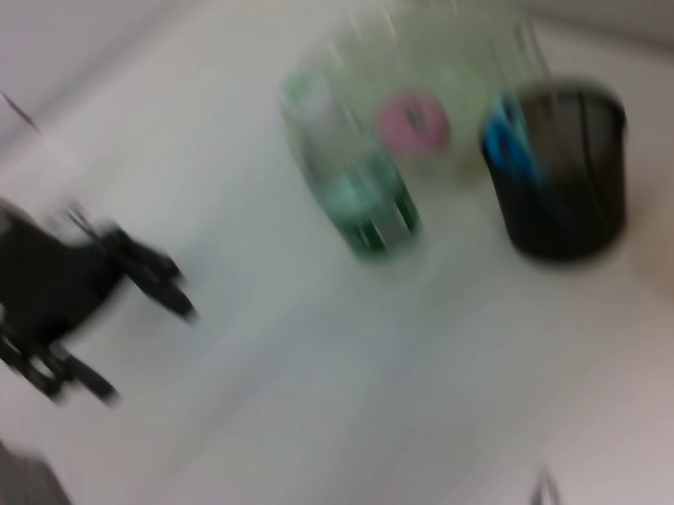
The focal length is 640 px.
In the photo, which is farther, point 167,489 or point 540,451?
point 167,489

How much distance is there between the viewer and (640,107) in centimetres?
49.8

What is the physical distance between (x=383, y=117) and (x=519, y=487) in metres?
0.30

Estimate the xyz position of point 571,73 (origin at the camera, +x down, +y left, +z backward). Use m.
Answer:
(-0.154, -0.193, -0.547)

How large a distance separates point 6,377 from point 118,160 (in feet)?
0.87

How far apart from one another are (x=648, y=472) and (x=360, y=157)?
246 millimetres

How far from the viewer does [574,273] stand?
436 millimetres

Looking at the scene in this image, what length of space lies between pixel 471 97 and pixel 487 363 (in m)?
0.26

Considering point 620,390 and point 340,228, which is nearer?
point 620,390

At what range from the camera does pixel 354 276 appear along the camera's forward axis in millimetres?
503

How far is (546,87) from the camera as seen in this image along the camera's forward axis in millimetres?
413

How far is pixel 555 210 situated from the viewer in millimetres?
385

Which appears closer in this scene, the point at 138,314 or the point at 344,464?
the point at 344,464

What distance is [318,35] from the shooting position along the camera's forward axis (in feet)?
2.40

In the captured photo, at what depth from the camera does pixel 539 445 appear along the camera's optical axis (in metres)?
0.38

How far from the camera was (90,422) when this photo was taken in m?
0.52

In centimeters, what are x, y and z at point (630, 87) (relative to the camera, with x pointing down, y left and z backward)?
(-13.2, -22.8, -51.3)

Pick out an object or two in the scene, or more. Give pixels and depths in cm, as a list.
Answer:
- bottle [358,188]: 41.7 cm
- pen holder [562,174]: 36.9 cm
